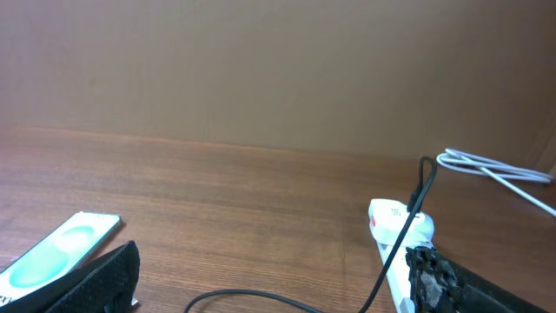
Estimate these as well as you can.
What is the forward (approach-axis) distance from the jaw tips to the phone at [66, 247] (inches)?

7.2 in

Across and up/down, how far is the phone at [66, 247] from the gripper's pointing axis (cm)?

left by 24.9 cm and down by 16.5 cm

